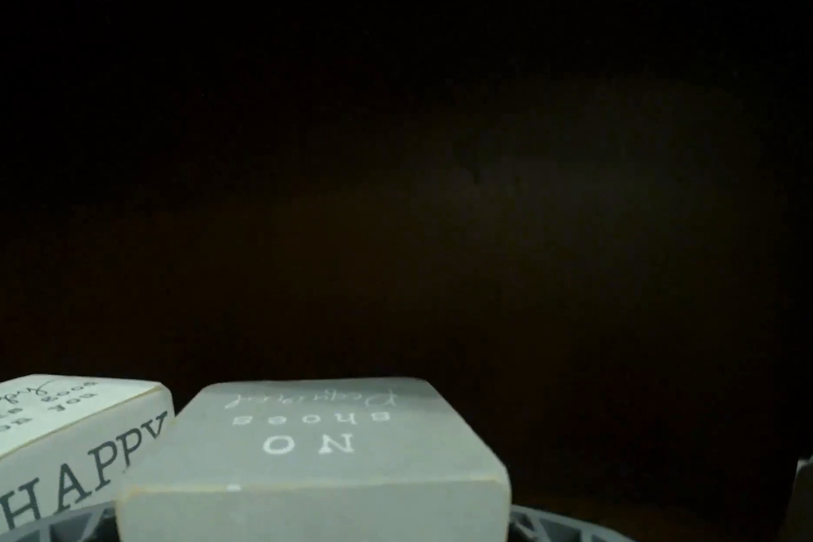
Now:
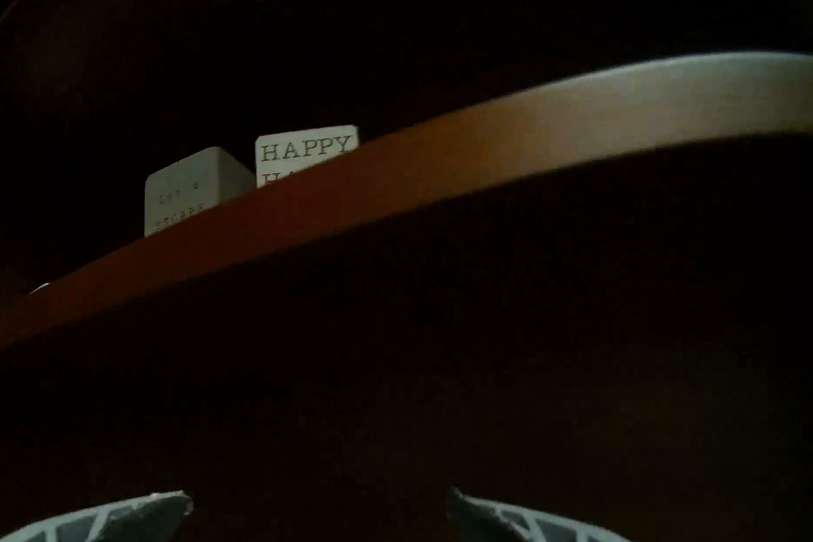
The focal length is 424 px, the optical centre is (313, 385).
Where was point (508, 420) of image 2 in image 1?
[356, 55]
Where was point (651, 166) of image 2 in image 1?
moved
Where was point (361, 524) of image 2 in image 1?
[182, 219]
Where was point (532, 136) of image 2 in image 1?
moved
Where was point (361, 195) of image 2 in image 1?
moved
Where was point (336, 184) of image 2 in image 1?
moved
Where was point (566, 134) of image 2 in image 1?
moved
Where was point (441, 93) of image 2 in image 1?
out of view
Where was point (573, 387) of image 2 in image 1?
[439, 10]
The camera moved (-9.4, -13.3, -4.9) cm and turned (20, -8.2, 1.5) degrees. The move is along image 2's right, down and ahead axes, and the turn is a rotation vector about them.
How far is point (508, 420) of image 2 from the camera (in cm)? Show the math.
In image 1: (356, 55)
Lens distortion: too large to triangulate
Estimated depth: about 32.2 cm
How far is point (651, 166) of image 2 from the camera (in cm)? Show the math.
In image 1: it moved, so can't triangulate
Estimated depth: about 6.3 cm
